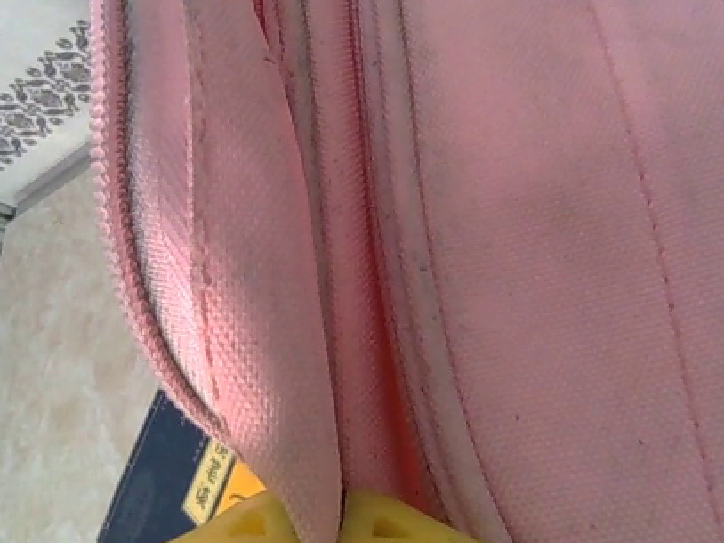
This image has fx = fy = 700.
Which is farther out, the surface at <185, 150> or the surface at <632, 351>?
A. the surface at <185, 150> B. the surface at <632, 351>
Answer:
B
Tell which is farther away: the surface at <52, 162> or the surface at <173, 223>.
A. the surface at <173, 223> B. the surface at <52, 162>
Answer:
B
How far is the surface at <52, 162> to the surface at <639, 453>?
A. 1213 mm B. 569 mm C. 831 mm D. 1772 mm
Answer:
C
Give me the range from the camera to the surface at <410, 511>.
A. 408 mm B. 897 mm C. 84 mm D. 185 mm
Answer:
C
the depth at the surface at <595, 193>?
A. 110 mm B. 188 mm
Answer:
A
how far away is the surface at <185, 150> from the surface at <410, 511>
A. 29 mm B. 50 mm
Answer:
B
